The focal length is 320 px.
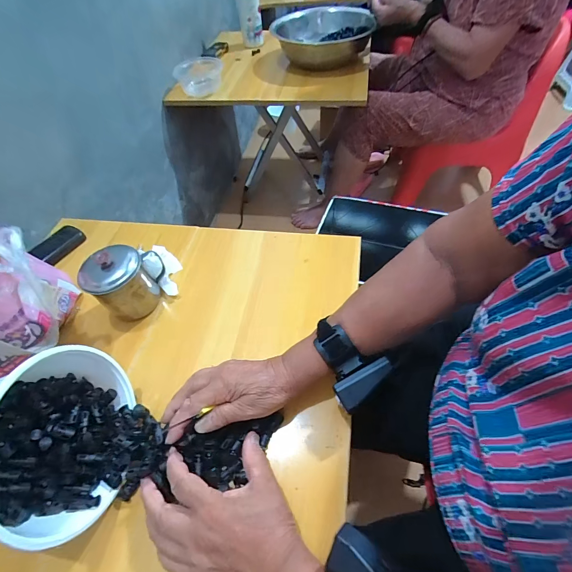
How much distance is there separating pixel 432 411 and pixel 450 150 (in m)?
1.007

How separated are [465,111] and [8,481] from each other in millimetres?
1227

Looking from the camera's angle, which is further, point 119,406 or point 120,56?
point 120,56

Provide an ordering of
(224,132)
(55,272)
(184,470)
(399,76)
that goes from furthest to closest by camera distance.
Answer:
(224,132)
(399,76)
(55,272)
(184,470)

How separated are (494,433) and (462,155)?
108.7 centimetres

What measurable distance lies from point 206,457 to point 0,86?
82.1 cm

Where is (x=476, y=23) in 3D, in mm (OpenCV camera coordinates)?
(464, -641, 768)

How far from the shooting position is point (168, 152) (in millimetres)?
1001

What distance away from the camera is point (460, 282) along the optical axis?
1.027 feet

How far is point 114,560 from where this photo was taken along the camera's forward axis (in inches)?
12.39

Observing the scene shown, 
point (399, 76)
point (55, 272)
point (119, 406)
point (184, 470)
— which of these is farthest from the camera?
point (399, 76)

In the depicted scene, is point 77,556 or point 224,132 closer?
point 77,556

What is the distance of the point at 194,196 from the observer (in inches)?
45.62

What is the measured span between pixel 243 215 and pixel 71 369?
3.581 ft

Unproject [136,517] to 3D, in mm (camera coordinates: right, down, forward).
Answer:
(-159, 245, 334)

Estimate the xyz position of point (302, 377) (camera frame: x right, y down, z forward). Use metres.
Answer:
(0.019, 0.102, 0.350)

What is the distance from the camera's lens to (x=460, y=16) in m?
0.812

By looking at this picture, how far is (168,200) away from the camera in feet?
3.355

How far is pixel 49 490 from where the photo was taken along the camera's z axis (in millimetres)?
311

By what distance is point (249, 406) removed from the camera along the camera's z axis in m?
0.332

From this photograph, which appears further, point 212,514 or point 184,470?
point 184,470

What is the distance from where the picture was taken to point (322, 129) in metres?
1.461

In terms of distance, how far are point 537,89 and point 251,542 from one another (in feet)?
4.239
